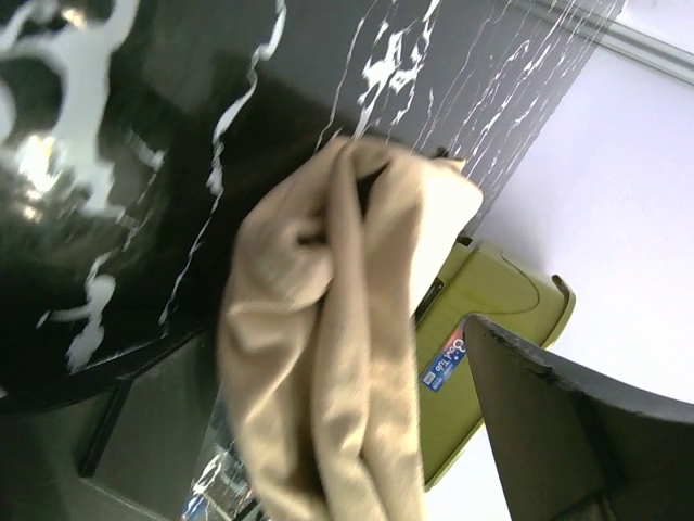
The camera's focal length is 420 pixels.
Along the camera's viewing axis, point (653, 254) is 68.4 cm out.
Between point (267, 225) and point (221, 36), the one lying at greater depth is point (267, 225).
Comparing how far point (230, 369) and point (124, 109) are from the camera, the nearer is point (124, 109).
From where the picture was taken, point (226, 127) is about 9.9 cm away.
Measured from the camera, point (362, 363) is 11.8 cm away.
